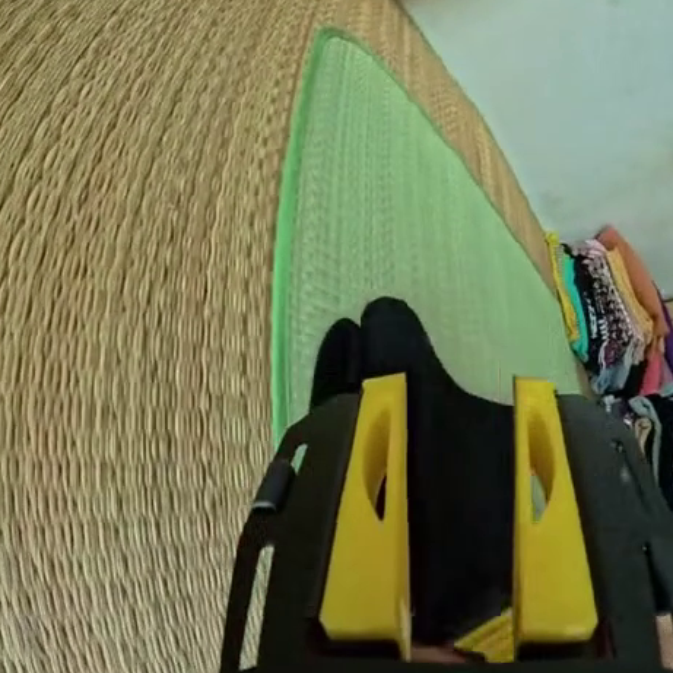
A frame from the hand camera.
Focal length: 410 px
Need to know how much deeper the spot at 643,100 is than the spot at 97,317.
0.502 m.
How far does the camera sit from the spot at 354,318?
0.306 m.
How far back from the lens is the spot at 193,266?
0.216 m.
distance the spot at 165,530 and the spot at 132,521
0.016 m.
